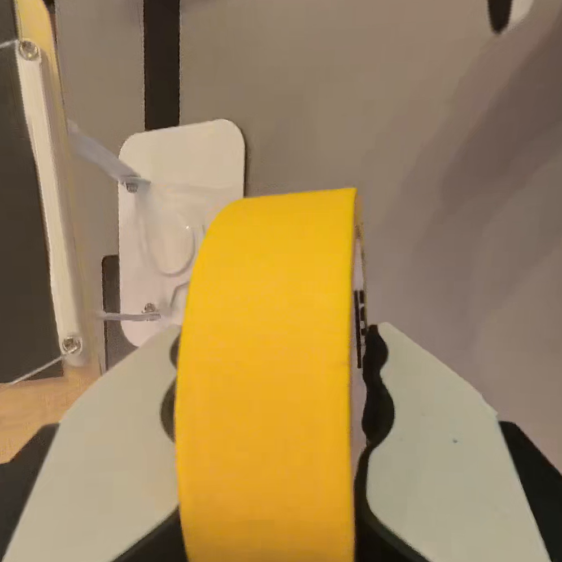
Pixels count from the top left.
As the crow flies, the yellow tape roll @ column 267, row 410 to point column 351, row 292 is twenty-one millimetres.
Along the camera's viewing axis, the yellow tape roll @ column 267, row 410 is sixty millimetres out.
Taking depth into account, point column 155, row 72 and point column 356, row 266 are four hundred fifty-six millimetres apart.
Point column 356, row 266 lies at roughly one hundred twenty-eight millimetres from the camera.
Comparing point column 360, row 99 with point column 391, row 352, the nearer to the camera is point column 391, row 352.
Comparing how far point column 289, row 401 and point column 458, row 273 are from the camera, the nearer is point column 289, row 401.
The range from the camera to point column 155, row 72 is five hundred ten millimetres.
